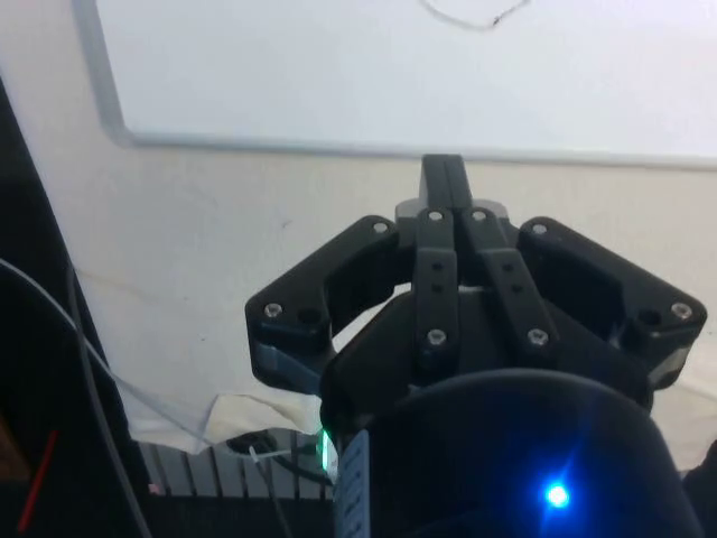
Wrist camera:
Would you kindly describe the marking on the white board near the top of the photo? The white board has a thin, dark, curved line on it near the top edge of the photo.
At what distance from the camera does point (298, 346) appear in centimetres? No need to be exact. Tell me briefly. Its depth is about 16 centimeters.
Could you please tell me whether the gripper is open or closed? It is closed.
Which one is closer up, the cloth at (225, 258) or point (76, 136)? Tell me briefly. Point (76, 136) is the nearer one.
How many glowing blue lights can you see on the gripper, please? There is one glowing blue light on the gripper.
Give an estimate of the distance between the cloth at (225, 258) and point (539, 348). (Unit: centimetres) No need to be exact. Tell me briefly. Roughly 59 centimeters.
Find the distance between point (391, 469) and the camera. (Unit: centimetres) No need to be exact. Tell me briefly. About 11 centimeters.
